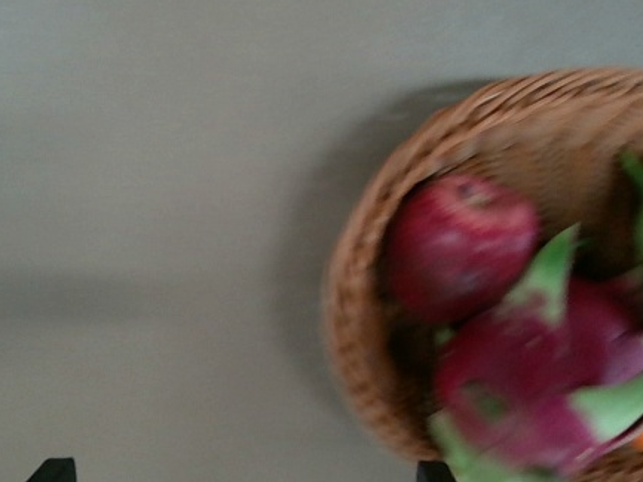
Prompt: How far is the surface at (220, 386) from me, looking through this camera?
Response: Estimated at 37.5 cm.

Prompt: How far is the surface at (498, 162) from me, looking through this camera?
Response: Estimated at 35.3 cm.

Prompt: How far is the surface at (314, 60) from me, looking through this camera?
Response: Estimated at 33.5 cm.

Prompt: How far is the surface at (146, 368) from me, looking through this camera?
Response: Estimated at 36.5 cm.

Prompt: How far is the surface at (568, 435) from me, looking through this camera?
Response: Estimated at 28.3 cm.

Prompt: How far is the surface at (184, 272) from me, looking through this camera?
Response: Estimated at 35.4 cm.

